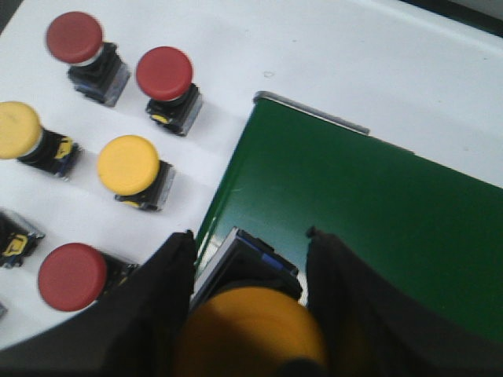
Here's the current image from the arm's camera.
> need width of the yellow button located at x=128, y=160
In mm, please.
about 38 mm
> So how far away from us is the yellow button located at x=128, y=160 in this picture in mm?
about 241 mm
